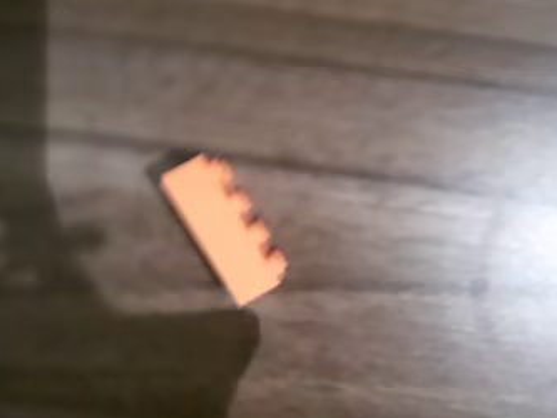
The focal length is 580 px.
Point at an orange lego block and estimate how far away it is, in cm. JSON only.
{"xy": [199, 188], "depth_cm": 11.9}
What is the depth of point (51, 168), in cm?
13.1
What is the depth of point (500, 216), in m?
0.140
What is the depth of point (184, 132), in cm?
13.3
